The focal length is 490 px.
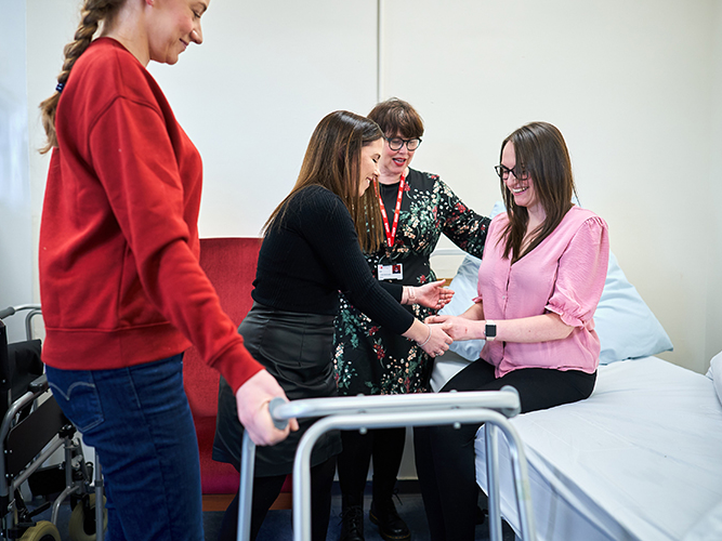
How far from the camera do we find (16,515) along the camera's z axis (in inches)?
57.7

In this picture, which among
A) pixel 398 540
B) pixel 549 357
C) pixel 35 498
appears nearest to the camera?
pixel 549 357

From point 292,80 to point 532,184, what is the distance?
1.22 m

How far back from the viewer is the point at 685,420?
1.25 m

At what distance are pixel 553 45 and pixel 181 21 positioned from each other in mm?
1974

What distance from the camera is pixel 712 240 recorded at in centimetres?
230

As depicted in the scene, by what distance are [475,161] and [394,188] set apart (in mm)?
631

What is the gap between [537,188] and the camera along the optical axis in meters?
1.50

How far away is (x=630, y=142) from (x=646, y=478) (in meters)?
1.83

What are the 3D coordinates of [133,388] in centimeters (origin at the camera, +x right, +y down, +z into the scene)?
(-33, 17, 72)

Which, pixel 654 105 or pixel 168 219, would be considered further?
pixel 654 105

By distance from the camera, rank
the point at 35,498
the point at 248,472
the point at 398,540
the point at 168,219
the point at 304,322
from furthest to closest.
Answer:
the point at 35,498, the point at 398,540, the point at 304,322, the point at 248,472, the point at 168,219

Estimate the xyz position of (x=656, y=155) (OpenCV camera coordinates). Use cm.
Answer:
(139, -54, 231)

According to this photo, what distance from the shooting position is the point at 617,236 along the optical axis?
234cm

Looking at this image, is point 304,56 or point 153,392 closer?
point 153,392

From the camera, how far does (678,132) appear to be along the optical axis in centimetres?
232

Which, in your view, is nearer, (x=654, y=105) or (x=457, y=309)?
(x=457, y=309)

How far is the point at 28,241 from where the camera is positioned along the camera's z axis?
7.03ft

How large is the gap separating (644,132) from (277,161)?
171cm

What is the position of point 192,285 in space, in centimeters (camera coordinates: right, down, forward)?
(-21, 2, 63)

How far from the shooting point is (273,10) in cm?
216

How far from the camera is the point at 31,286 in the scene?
2.15 m

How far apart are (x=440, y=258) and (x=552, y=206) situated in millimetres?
889
